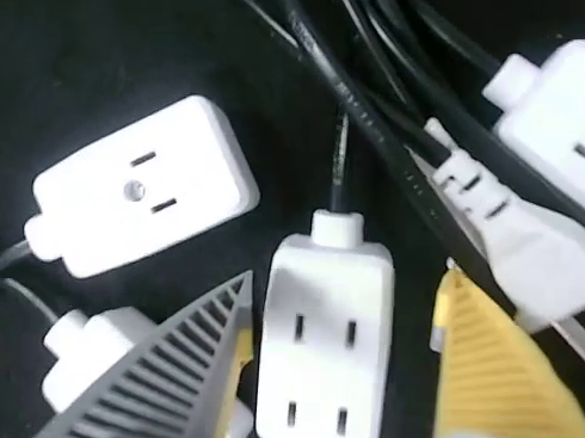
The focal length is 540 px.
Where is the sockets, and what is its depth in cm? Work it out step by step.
Pixel: (320, 355)
Endpoints: (261, 328), (389, 337)
Size in the image = √((389 - 261)² + (337 - 328)²) = 128 px
Actual size ≈ 3.0 cm
Distance from the camera = focal length · actual size / size in the image = 540 · 3.0 / 128 = 12.7 cm
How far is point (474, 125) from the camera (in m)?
0.12
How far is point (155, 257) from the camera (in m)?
0.15
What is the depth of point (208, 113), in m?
0.13
